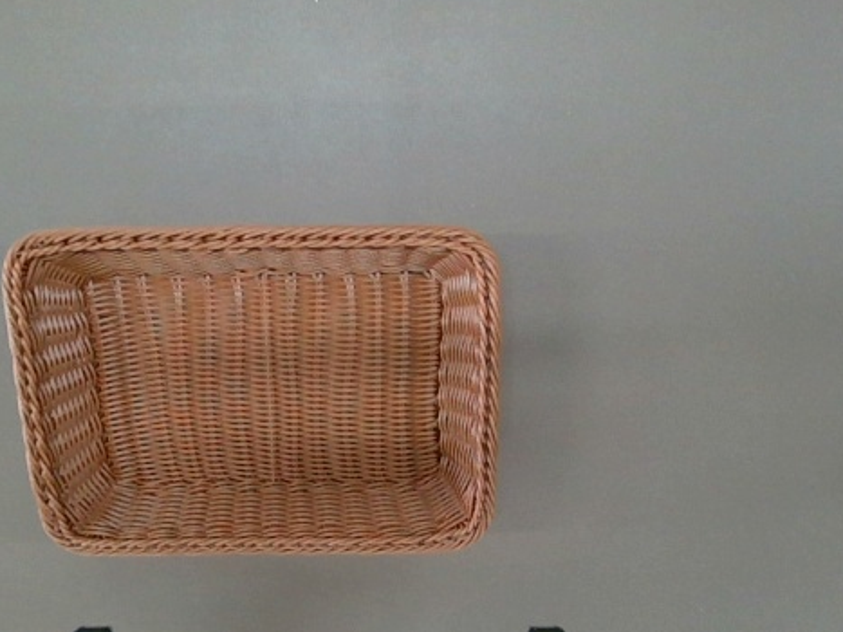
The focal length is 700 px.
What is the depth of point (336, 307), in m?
0.543
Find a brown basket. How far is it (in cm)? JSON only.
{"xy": [239, 389], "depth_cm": 56.0}
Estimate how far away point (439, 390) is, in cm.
56.1
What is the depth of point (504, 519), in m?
0.595
